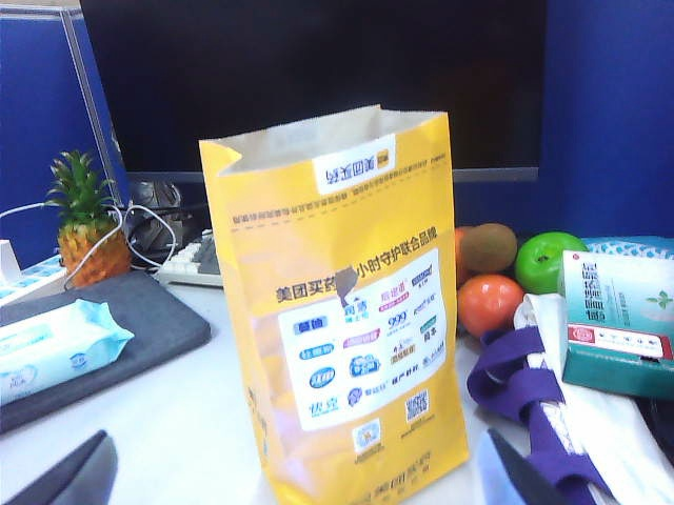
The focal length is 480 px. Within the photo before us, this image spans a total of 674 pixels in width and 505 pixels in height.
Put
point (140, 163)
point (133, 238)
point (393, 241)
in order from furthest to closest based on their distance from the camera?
point (133, 238) → point (140, 163) → point (393, 241)

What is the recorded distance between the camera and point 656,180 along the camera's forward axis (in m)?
0.612

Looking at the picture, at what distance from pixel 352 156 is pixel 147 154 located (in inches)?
23.50

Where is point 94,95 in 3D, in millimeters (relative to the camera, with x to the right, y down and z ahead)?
(-467, -293, 904)

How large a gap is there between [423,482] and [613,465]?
13.1cm

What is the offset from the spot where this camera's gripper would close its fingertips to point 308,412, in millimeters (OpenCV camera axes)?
(-12, 58, 187)

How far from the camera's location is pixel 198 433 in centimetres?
46.2

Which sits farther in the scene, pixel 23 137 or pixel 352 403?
pixel 23 137

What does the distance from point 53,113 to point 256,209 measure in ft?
2.708

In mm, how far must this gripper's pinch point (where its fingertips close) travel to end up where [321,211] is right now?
154

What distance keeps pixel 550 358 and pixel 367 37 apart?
0.398 metres

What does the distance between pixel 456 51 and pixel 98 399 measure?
0.549m

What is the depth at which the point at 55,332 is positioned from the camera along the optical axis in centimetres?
53.4

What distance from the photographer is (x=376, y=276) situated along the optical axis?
27.0 centimetres

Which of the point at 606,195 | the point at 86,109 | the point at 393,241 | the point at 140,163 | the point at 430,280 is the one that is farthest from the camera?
the point at 86,109

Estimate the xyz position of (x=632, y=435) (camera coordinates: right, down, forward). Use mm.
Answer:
(208, 133, 346)

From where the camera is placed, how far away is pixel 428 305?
30.9 cm

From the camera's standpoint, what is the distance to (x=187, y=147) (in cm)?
71.0

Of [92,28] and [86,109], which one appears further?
[86,109]

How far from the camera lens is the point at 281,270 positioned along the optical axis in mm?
243

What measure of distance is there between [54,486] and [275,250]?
164 mm

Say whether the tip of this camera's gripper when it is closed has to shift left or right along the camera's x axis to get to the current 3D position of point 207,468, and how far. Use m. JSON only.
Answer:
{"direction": "left", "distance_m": 0.109}

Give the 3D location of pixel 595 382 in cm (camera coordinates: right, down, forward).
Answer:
(19.5, 10.2, 37.2)

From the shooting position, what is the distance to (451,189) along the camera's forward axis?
0.300 meters

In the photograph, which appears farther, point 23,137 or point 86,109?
point 86,109

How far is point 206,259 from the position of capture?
0.784 metres

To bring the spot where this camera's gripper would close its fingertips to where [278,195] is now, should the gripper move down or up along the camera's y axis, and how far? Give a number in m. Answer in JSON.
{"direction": "up", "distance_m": 0.064}
